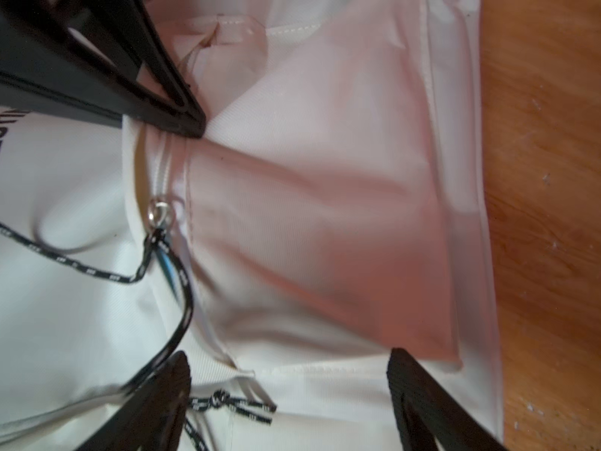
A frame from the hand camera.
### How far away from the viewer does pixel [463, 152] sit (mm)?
173 mm

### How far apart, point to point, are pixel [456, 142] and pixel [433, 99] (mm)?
31 mm

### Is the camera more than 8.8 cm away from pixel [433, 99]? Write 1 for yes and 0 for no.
1

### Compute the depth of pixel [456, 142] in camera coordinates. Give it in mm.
173 mm

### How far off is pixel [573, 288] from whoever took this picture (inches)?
7.0 in

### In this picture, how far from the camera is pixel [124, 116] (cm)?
11.4 cm

